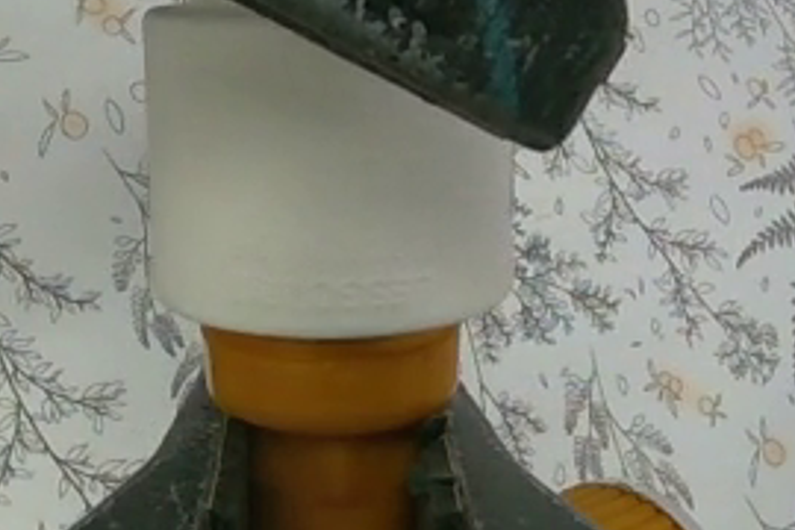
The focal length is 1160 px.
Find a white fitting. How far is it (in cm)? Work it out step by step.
Pixel: (325, 207)
Edge pixels: (151, 165), (510, 155)
Span in pixels = √((510 - 151)² + (165 - 155)²) = 359 px
Real span ≈ 3.4 cm
Distance from the camera = focal length · real span / span in pixels = 1160 · 3.4 / 359 = 11.0 cm
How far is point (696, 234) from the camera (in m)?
0.39
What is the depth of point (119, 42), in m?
0.35
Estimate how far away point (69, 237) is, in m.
0.33
